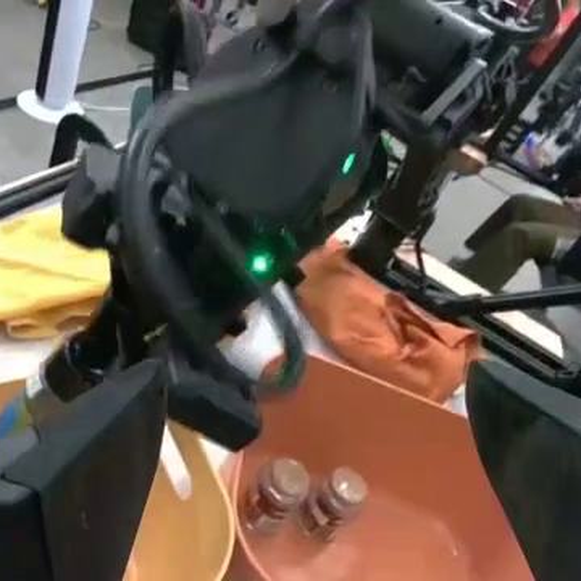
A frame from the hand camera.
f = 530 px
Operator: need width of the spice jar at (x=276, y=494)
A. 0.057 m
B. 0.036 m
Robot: B
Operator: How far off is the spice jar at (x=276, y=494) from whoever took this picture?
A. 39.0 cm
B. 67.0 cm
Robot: A
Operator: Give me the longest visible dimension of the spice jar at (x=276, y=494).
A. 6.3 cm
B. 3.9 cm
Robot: A
